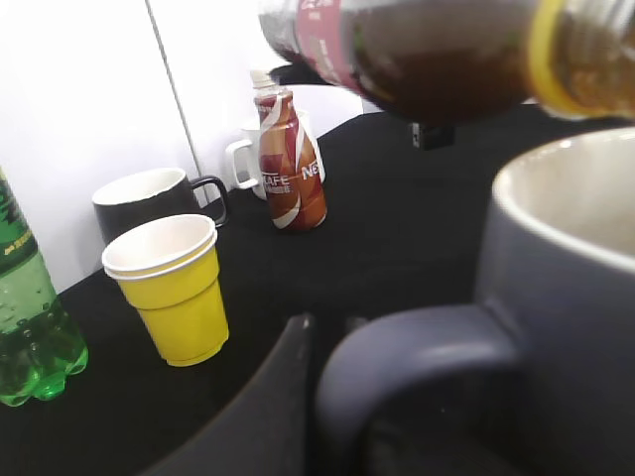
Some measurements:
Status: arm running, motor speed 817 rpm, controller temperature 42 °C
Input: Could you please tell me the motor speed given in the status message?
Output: 817 rpm
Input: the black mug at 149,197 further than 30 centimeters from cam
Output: yes
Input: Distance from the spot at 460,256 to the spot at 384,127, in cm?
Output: 40.9
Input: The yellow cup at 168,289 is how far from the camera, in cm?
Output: 29.7
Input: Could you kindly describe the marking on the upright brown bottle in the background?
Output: White lettering and curved pale stripes
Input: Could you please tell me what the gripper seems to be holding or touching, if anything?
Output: It appears to be at the handle of the greyish-lavender mug in the foreground.
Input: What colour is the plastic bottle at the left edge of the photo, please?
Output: Translucent green
